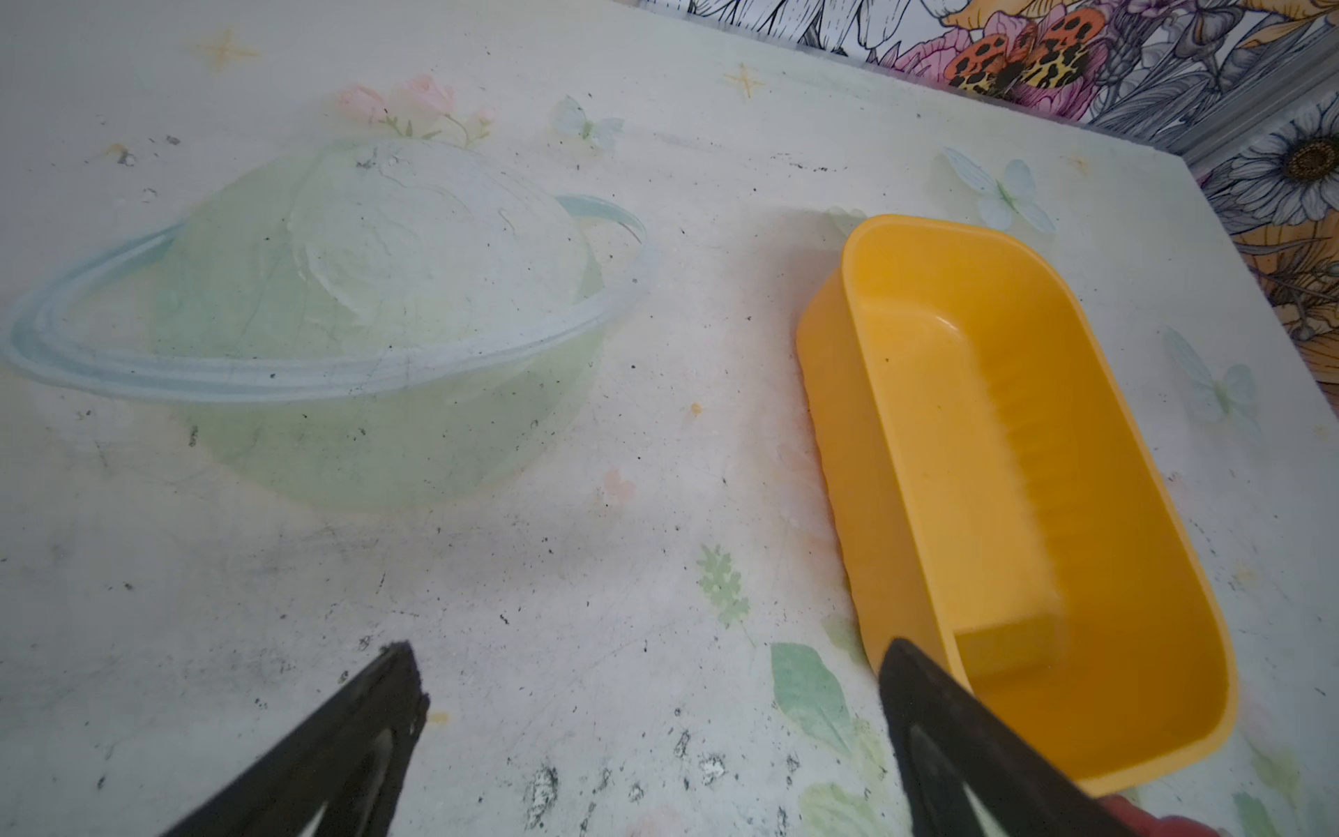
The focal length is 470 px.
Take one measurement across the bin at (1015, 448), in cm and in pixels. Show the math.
Physical size ~ 17.8 cm
Edge pixels: (845, 574), (1143, 441)
Apparent size = sqrt((1143 - 845)**2 + (574 - 441)**2) = 326 px
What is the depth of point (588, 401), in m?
0.24
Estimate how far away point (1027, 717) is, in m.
0.23
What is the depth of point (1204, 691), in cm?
21.0
